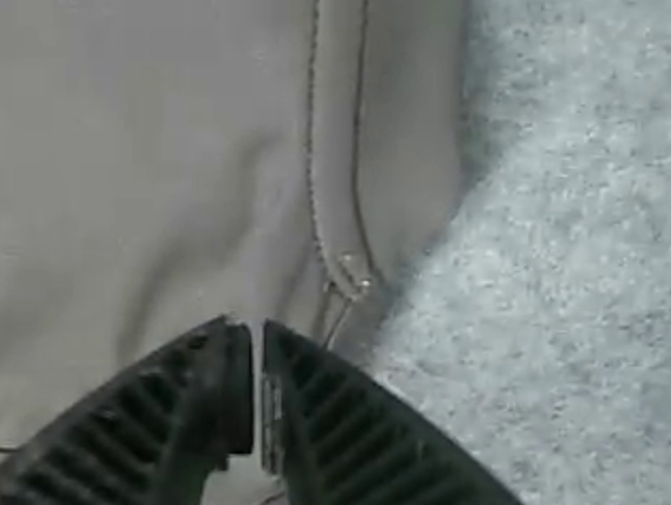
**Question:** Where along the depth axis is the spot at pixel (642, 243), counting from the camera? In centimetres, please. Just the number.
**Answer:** 19.2

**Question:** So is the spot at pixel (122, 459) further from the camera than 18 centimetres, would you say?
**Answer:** Nope.

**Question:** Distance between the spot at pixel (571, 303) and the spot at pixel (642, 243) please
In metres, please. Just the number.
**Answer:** 0.018

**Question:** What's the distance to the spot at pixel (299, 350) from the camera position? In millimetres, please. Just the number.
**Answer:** 129

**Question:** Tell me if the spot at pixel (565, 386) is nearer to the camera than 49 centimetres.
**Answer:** Yep.

